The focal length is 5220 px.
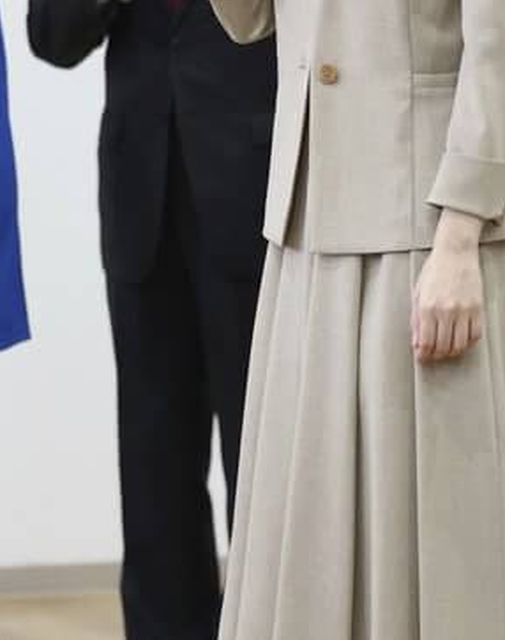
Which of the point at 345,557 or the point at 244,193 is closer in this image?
the point at 345,557

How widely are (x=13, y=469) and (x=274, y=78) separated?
4.27 m

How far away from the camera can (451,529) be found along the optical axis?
542 cm

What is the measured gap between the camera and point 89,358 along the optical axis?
12.3 m

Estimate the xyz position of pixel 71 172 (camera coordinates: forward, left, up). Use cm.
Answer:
(1227, 43, 35)

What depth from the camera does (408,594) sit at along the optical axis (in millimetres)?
5433

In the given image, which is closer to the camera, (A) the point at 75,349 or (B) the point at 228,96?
(B) the point at 228,96

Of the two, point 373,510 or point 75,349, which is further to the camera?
point 75,349

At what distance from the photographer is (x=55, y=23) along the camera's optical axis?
27.3 ft

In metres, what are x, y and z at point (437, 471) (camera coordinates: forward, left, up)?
(5.42, -0.19, -0.16)

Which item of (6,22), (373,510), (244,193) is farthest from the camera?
(6,22)

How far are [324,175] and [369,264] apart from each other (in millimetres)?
108

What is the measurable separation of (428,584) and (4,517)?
684 centimetres

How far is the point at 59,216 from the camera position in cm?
1226

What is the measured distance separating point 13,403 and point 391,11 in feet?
22.2

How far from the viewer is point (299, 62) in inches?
222

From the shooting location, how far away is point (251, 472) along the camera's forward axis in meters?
5.70

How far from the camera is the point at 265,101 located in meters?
8.04

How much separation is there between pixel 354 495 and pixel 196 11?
2.71 m

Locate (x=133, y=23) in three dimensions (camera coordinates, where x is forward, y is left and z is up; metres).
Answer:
(8.29, 0.19, 0.47)

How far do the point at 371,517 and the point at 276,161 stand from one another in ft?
1.53

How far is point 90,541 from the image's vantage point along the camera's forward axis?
12310mm

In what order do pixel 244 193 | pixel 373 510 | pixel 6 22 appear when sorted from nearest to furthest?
pixel 373 510
pixel 244 193
pixel 6 22
